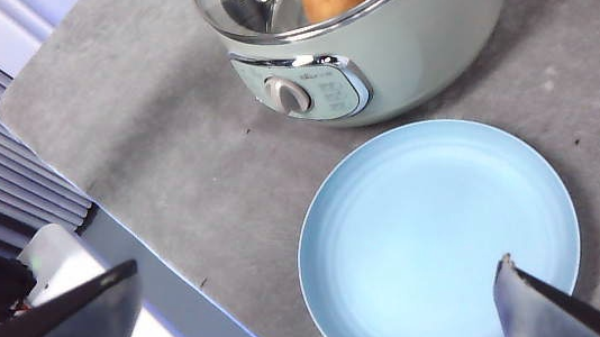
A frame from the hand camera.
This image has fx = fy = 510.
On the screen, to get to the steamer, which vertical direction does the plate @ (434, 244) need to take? Up.
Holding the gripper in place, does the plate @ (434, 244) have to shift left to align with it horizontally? Yes.
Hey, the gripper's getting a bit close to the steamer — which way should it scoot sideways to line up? Right.
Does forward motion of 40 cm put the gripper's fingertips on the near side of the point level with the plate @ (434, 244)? No.
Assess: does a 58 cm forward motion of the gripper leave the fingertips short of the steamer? No.
